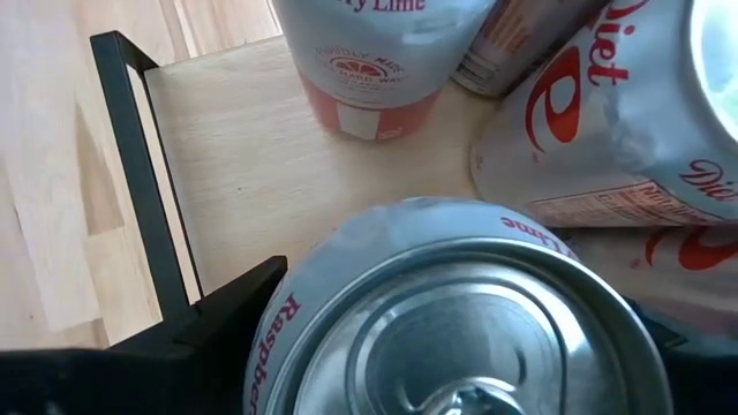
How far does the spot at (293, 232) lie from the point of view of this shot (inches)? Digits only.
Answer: 7.2
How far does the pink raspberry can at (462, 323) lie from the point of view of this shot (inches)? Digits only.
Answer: 2.4
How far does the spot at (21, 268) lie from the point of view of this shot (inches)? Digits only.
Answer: 12.3
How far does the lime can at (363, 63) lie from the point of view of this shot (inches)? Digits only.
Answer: 3.9
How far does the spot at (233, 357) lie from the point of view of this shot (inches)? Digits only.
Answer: 2.7
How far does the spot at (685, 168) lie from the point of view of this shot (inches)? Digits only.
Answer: 3.0
